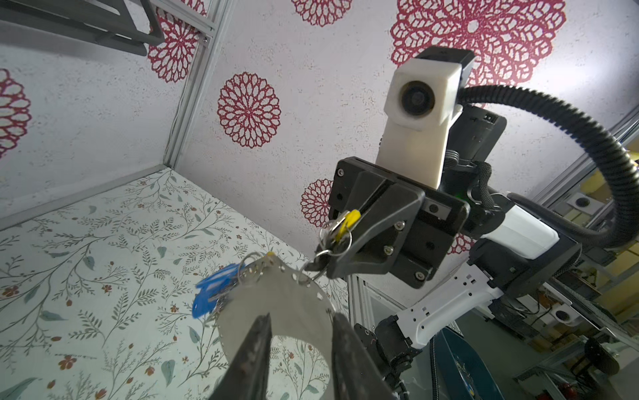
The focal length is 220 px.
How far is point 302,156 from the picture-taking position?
724mm

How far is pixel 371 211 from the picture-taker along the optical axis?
0.145 metres

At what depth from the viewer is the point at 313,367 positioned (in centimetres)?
47.7

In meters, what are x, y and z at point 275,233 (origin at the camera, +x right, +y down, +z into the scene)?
(-0.095, 0.124, 0.837)

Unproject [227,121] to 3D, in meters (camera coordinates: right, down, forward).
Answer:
(-0.235, -0.231, 0.726)

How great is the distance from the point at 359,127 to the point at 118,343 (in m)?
0.687

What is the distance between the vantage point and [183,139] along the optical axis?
2.466ft

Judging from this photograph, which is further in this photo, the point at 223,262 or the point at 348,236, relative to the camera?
the point at 223,262

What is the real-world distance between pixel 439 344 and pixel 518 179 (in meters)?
0.523

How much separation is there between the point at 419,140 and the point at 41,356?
49.8 centimetres

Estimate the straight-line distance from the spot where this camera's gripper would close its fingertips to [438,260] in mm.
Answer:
125

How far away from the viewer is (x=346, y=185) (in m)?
0.196

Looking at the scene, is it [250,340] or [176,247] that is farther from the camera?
[176,247]

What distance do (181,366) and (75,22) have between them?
47.5 centimetres

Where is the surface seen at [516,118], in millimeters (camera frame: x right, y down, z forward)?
(577, -198, 595)

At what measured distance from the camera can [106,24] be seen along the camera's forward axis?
0.982ft

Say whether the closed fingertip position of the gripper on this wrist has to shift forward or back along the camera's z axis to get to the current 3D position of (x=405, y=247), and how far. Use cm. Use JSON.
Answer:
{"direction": "forward", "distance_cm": 8.2}

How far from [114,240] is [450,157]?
1.926 ft

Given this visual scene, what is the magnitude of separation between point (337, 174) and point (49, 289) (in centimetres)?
47.0

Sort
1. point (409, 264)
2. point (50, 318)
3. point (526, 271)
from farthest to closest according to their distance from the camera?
point (526, 271), point (50, 318), point (409, 264)

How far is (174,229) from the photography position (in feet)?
1.836

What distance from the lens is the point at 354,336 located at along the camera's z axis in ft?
0.251

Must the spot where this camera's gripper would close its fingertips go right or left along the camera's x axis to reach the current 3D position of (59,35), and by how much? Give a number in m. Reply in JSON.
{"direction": "left", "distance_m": 0.289}

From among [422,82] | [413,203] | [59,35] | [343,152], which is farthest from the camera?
[343,152]

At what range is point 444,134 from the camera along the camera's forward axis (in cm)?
14.4

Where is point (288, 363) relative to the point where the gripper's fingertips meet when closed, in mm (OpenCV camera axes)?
(-23, 264, 361)
